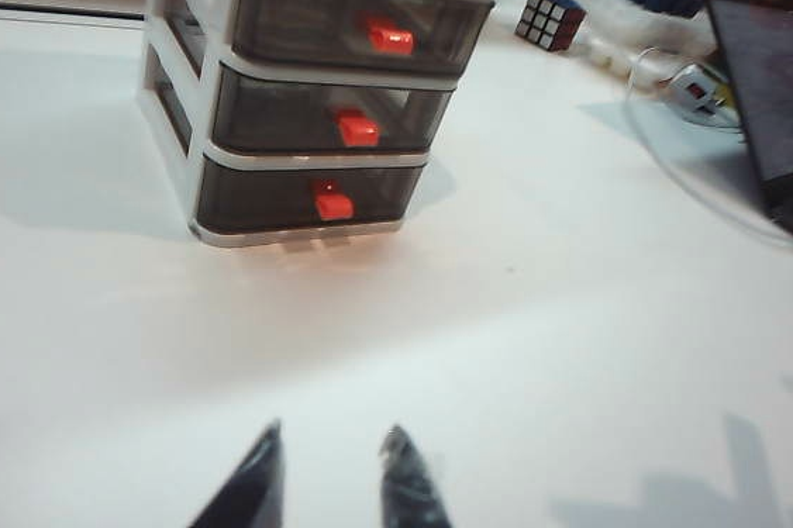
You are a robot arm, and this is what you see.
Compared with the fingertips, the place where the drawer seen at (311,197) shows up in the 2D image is higher.
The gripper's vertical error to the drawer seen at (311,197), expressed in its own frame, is 9 cm down.
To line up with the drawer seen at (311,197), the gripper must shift left.
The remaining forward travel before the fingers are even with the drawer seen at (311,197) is 24 cm.
